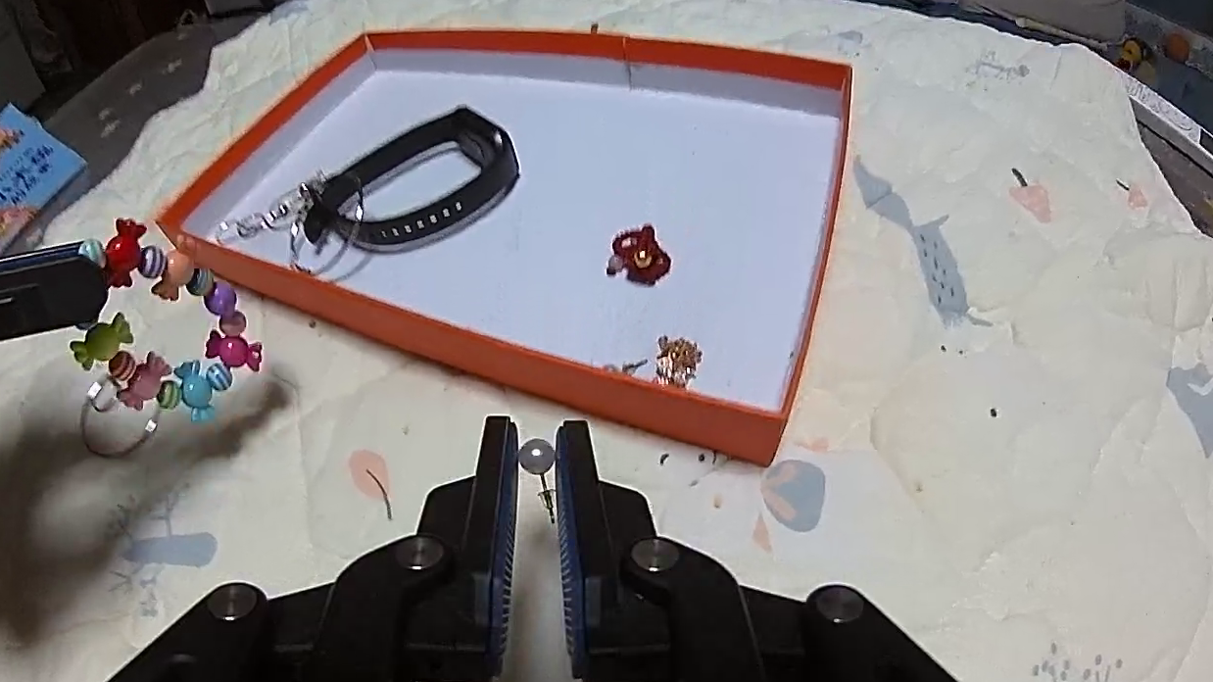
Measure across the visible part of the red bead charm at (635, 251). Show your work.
Physical span: about 2.2 cm
Edges: (611, 246), (670, 260)
Span in the image = sqrt((670 - 611)^2 + (260 - 246)^2) = 61 px
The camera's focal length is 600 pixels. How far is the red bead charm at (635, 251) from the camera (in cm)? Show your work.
Depth = focal length * physical span / span in the image = 600 * 2.2 / 61 = 21.6 cm
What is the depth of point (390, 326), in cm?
20.2
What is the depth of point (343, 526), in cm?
16.9
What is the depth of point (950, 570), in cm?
12.2
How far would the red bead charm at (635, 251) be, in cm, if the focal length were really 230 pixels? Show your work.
Depth = focal length * physical span / span in the image = 230 * 2.2 / 61 = 8.3 cm
